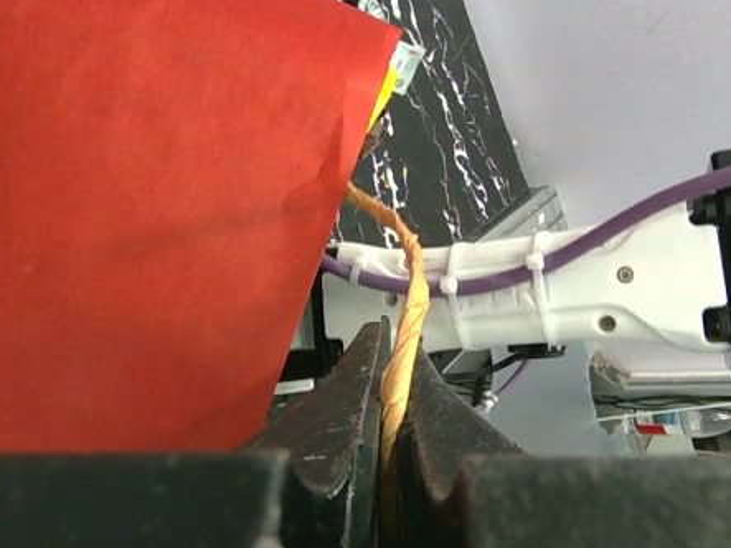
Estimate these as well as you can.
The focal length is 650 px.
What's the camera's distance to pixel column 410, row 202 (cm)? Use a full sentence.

The camera sees pixel column 410, row 202 at a depth of 62.2 centimeters.

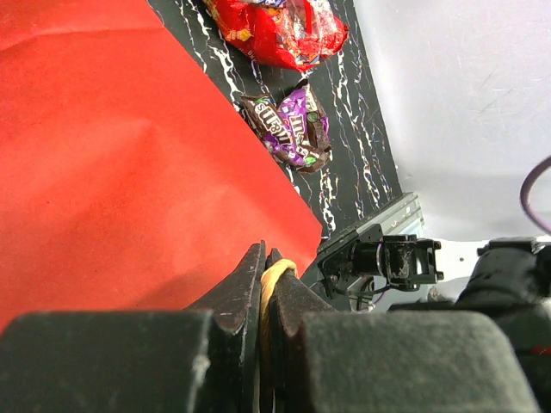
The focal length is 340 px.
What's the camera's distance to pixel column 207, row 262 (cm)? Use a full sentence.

The camera sees pixel column 207, row 262 at a depth of 17.7 centimeters.

